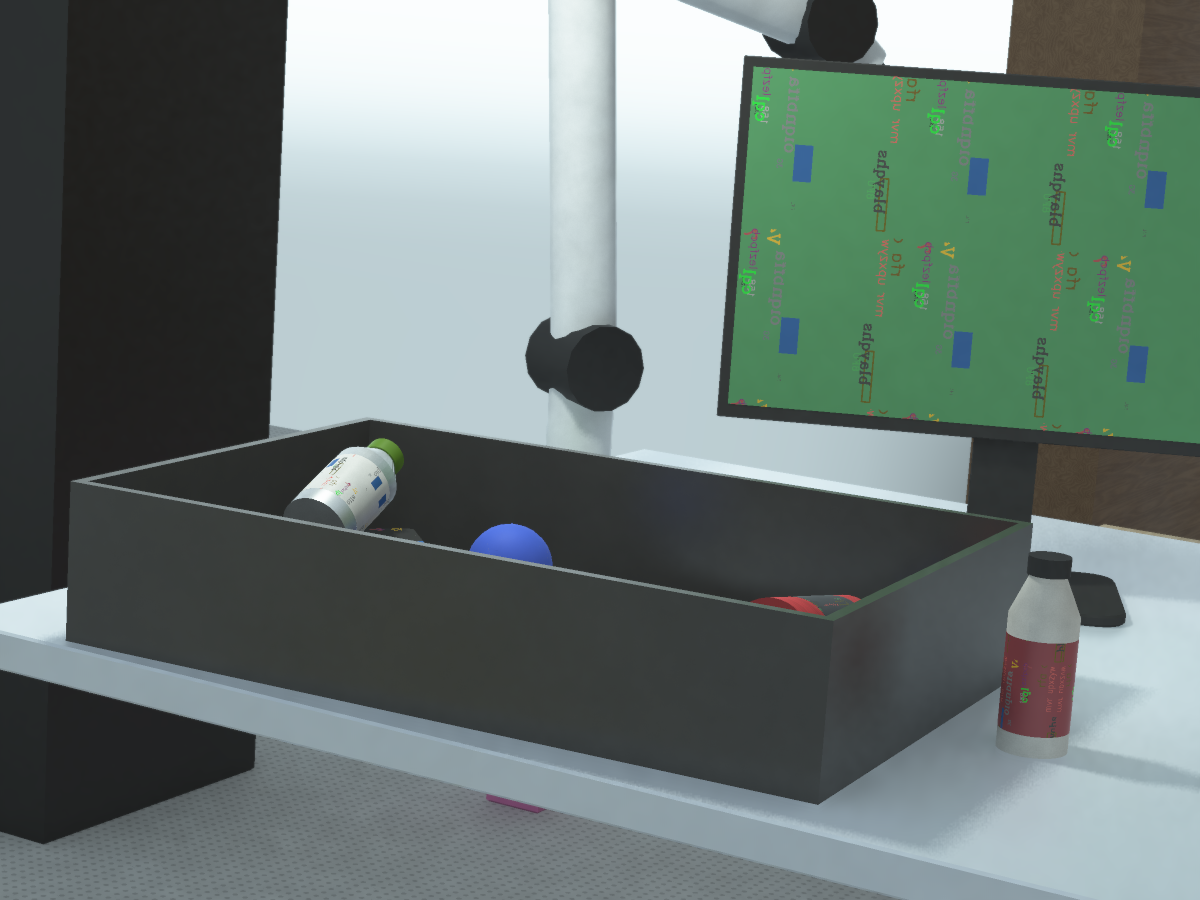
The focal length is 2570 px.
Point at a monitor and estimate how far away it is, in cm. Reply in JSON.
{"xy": [968, 266], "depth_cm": 219.2}
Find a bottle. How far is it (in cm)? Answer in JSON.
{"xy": [351, 487], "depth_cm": 187.5}
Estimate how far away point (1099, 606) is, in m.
2.183
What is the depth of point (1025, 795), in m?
1.674
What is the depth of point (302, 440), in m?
2.120
